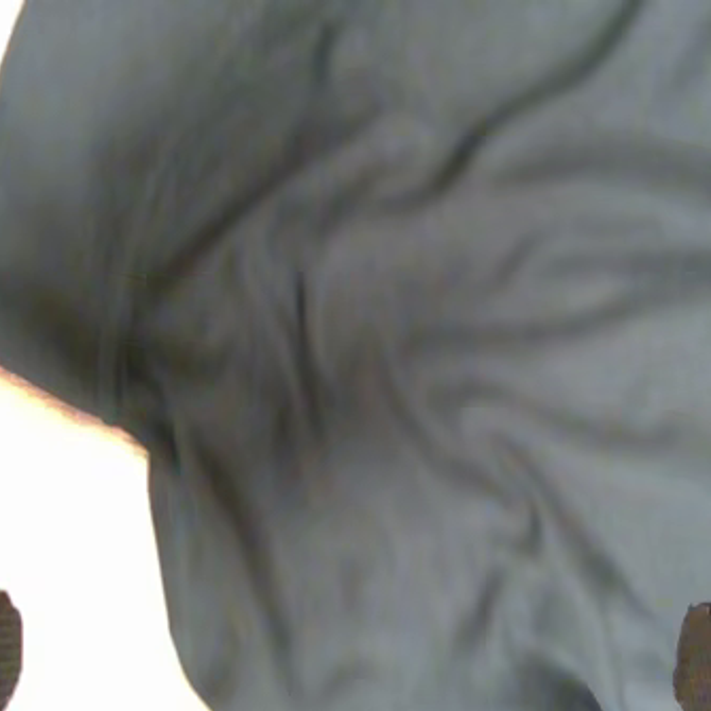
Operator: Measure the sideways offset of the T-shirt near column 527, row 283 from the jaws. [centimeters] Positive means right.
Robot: 6.4
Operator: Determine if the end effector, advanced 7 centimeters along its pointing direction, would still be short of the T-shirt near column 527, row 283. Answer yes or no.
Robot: yes
